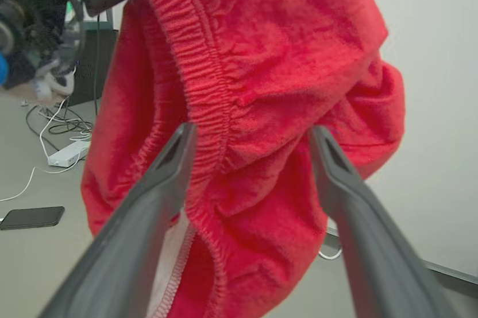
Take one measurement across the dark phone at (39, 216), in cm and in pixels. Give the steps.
Real size ~ 17.0 cm
Edge pixels: (3, 220), (61, 215)
Apparent size = sqrt((61 - 3)**2 + (220 - 215)**2) = 58 px
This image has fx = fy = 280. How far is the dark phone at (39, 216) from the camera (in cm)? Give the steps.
Depth = focal length * real size / apparent size = 280 * 17.0 / 58 = 82.1 cm
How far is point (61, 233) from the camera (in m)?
0.803
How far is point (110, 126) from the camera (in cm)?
13.0
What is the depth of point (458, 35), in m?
0.533
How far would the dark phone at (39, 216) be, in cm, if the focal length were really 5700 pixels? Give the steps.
Depth = focal length * real size / apparent size = 5700 * 17.0 / 58 = 1670.7 cm
